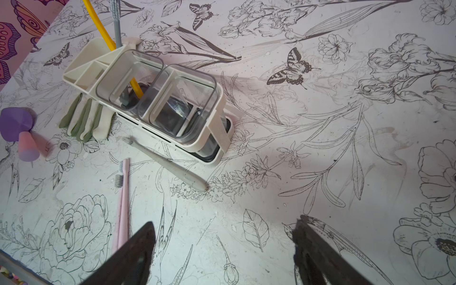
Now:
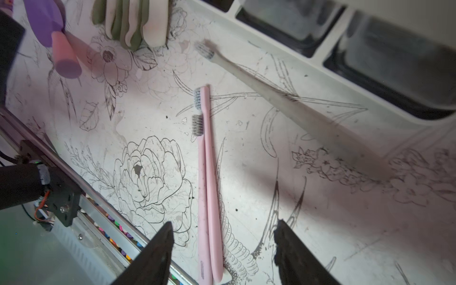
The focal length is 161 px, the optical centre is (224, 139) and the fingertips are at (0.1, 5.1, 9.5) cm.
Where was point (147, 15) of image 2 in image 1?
[97, 124]
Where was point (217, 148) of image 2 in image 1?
[131, 194]
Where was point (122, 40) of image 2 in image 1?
[78, 136]
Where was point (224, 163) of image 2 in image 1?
[134, 202]
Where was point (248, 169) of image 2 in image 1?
[148, 203]
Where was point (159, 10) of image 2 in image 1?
[105, 121]
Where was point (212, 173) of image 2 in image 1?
[126, 211]
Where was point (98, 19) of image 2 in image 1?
[63, 125]
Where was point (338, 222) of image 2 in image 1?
[192, 222]
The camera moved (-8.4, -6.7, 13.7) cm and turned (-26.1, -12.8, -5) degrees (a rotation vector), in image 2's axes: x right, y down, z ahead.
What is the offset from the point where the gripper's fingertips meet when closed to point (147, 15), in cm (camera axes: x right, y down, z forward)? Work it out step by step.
In image 1: (97, 124)
Lens distortion: small, but non-square pixels can throw off triangulation
Depth ≈ 17.8 cm
Right of the camera ≈ -8.5 cm
Down from the camera ≈ -12.9 cm
From the fingertips = (right, down, depth) - fingertips = (-8.5, -12.9, 17.8) - (0.1, 5.1, 9.5) = (-8.6, -18.0, 8.3) cm
Between the fingers? no
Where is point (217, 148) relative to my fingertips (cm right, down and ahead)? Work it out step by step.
In image 1: (131, 194)
Lens distortion: small
With the camera's turn undone = (131, 194) rotated by (26.1, 12.8, 5) degrees = (176, 111)
Disparity in x = 176 - 217 = -41 px
Pixels from centre = 176 - 224 = -48 px
Depth = (focal length · move right - pixels from centre · move ahead) / disparity = (161 · (-8.4) - (-48) · 13.7) / (-41) = (-1352.4 - (-657.6)) / (-41) = -694.8 / (-41) = 16.9 cm
Right of the camera = (x - centre x) · depth / focal length = (217 - 224) · 16.9 / 161 = -0.7 cm
Down from the camera = (y - centre y) · depth / focal length = (148 - 139) · 16.9 / 161 = 0.9 cm
From the fingertips = (right, down, depth) - fingertips = (-0.7, 0.9, 16.9) - (0.1, 5.1, 9.5) = (-0.8, -4.2, 7.4) cm
Between the fingers? no
